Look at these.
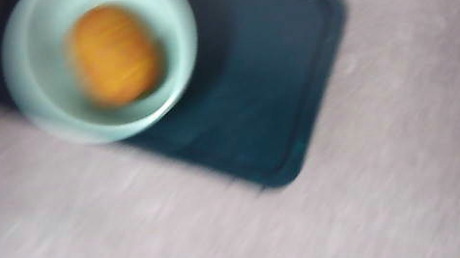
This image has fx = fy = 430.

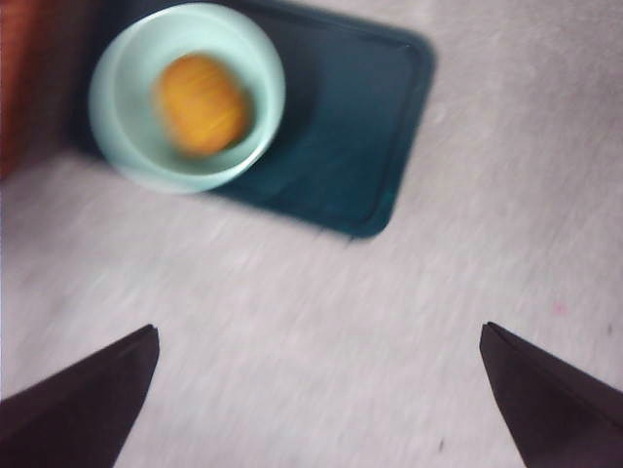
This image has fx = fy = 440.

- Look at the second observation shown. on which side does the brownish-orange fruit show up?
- Left
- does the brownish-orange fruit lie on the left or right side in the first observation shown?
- Left
